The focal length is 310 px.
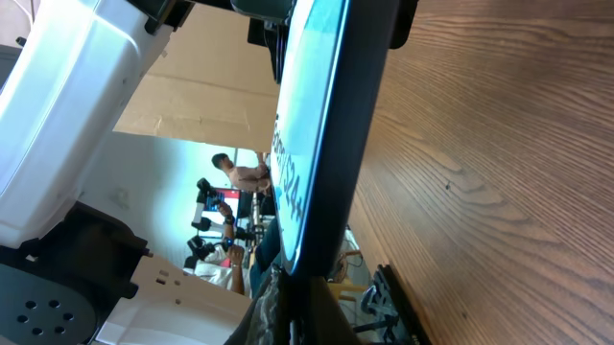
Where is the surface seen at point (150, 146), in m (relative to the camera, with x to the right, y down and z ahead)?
(-1.930, -0.312, 3.876)

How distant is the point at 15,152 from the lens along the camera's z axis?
189 millimetres

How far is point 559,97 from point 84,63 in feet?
1.164

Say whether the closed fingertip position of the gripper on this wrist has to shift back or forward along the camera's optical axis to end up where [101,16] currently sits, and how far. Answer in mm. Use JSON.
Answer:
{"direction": "forward", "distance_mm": 76}

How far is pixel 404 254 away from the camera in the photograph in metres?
0.463

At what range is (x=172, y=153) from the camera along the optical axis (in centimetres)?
393.3

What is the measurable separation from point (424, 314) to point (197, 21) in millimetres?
782

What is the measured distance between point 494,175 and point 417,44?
0.274 metres

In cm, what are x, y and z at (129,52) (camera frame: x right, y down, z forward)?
(-10.1, -6.9, 18.0)

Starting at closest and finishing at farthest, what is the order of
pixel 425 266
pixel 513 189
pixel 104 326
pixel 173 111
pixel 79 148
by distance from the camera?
pixel 79 148
pixel 104 326
pixel 513 189
pixel 425 266
pixel 173 111

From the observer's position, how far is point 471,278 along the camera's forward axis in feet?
1.090

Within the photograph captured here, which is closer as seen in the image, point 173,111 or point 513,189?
point 513,189

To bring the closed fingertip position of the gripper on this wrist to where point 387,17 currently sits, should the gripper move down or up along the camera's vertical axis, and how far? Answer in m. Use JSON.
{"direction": "up", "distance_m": 0.057}

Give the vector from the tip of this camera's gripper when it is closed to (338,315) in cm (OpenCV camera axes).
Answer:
(0.7, -0.4, -3.0)

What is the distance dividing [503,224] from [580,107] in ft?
0.394

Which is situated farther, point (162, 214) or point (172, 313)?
point (162, 214)

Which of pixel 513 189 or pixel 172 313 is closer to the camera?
pixel 172 313

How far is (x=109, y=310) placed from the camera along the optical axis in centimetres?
23.2

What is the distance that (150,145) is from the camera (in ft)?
12.711

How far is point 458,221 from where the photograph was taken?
0.363 m

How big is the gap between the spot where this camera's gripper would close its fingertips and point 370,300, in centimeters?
44.5

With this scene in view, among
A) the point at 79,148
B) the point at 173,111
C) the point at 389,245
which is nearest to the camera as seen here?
the point at 79,148

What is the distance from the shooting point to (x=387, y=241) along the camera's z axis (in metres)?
0.518

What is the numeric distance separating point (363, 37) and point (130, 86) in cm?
20.2

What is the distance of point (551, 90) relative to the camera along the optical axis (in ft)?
0.884

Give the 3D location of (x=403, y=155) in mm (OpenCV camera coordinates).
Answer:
(159, -25, 499)

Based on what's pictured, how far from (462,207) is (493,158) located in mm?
67
